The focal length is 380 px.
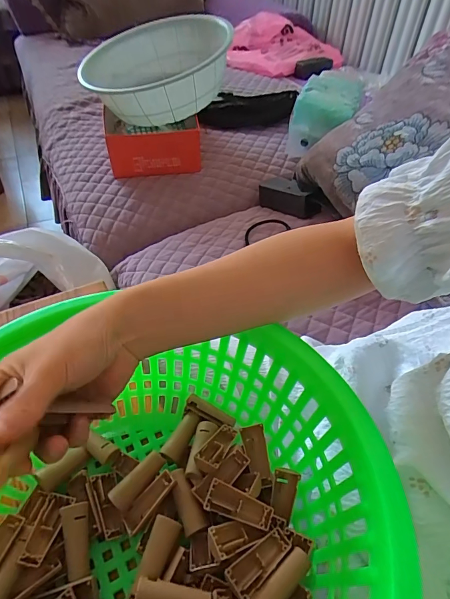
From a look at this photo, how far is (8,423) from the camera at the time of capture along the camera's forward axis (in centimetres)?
19.0

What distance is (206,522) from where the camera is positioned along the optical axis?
0.289 m

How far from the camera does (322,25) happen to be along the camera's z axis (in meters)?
1.819

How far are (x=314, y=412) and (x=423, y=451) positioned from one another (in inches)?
3.44

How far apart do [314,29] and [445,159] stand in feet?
6.593

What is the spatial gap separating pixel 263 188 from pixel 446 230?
0.584 m

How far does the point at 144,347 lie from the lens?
0.268 metres

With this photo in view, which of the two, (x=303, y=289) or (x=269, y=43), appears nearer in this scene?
(x=303, y=289)

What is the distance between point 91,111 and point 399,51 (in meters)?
1.070

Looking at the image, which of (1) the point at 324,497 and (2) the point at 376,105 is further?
(2) the point at 376,105

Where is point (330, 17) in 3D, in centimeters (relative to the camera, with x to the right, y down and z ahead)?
(50.4, -134.7, 181.7)

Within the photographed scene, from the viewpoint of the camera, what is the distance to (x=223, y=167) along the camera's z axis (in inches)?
34.51

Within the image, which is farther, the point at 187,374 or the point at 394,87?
the point at 394,87

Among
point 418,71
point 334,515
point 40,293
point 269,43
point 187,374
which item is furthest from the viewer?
point 269,43

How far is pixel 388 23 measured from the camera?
142.4cm

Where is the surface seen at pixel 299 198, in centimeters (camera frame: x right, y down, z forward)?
(14.1, -19.1, 72.2)

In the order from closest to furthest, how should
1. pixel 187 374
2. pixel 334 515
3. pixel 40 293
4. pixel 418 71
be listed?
pixel 334 515 → pixel 187 374 → pixel 418 71 → pixel 40 293

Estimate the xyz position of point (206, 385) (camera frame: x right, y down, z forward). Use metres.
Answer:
(-0.018, 0.083, 0.368)

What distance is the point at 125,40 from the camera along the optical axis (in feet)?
2.892

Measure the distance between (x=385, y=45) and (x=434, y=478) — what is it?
1.625m

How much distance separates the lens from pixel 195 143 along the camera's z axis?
80.7 cm

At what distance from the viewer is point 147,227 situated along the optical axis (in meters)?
0.759

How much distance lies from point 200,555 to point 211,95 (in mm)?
834
